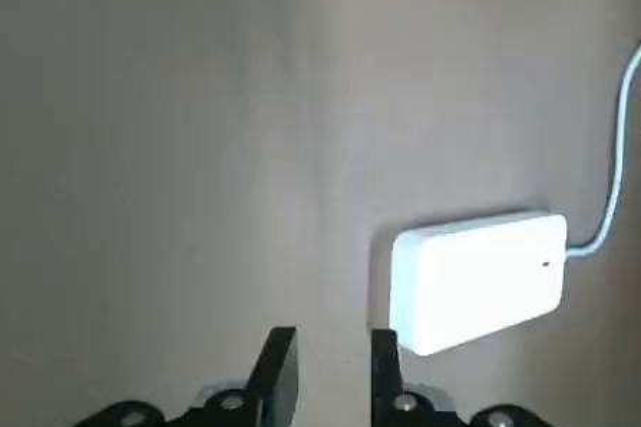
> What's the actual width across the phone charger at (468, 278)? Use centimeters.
About 9.2 centimeters
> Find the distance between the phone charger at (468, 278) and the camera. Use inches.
About 16.5 inches
